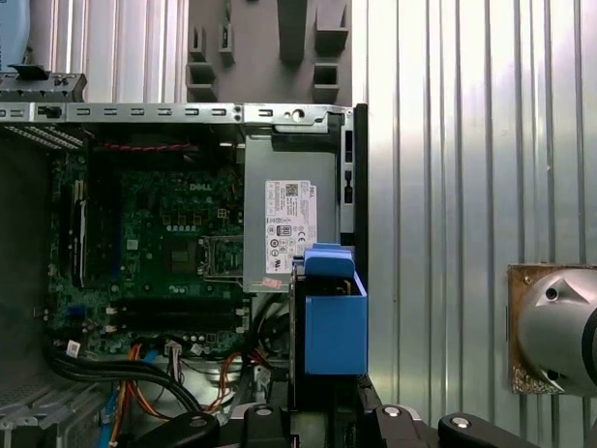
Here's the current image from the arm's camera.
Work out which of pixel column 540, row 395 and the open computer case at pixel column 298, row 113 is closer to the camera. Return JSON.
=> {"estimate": "open computer case at pixel column 298, row 113"}
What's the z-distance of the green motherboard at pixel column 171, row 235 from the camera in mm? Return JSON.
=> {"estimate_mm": 457}
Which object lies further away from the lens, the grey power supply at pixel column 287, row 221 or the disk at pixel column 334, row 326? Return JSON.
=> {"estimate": "grey power supply"}
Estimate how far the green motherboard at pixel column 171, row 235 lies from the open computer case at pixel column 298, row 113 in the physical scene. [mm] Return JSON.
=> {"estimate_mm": 233}
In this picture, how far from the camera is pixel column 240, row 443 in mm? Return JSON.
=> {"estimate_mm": 99}
